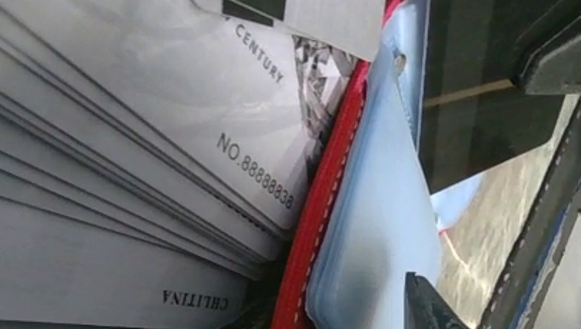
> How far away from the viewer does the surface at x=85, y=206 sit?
About 89 mm.
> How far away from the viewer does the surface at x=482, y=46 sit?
About 157 mm.
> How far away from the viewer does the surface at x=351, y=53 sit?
About 125 mm.
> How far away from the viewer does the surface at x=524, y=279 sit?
About 361 mm.
